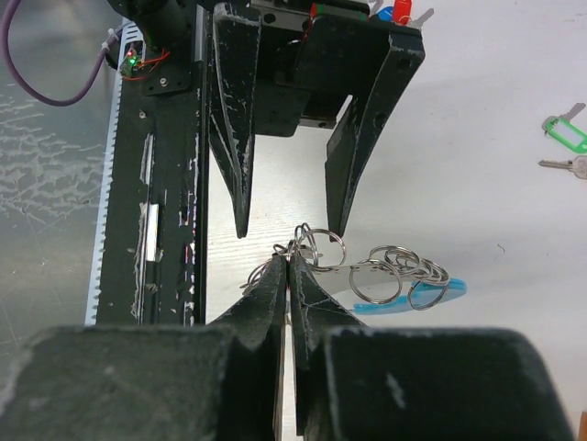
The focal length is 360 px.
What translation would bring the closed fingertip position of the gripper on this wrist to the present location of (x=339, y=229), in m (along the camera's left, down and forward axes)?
(-0.032, -0.012, 0.080)

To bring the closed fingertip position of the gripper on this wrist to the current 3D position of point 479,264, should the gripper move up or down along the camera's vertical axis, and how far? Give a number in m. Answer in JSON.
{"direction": "down", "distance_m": 0.025}

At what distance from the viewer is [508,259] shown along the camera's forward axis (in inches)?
13.72

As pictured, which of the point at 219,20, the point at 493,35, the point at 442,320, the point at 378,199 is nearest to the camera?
the point at 219,20

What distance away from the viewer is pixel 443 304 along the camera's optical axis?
345 mm

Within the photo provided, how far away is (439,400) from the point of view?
0.031 m

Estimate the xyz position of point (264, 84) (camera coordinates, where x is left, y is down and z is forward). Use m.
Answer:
(0.017, -0.079, 0.206)

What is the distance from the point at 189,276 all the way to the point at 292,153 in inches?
7.18

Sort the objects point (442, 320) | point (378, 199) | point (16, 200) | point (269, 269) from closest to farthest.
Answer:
point (269, 269) < point (442, 320) < point (378, 199) < point (16, 200)

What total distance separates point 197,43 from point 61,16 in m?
0.255

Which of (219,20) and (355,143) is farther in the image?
(355,143)

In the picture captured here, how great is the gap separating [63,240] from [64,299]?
74 mm

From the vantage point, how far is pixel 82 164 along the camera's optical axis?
46.4cm

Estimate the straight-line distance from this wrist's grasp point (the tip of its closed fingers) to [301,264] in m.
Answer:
0.020

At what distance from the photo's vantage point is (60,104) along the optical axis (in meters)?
0.500

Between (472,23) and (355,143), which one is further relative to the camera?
(472,23)

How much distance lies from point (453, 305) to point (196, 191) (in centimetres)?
30.5

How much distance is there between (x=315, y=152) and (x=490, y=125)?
0.197 metres

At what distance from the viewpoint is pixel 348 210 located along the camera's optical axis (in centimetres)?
22.6

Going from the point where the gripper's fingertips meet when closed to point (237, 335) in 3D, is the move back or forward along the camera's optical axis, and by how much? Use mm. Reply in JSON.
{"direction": "back", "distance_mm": 114}

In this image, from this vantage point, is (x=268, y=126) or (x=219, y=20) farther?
(x=268, y=126)

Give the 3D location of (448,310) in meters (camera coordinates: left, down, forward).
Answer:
(-0.149, 0.085, 0.343)

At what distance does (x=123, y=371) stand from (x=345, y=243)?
0.355 meters

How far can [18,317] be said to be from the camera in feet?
1.342

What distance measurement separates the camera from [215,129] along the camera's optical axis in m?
0.227

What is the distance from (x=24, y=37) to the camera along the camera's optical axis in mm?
563

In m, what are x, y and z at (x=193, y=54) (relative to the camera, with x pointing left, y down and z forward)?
(0.137, -0.230, 0.491)
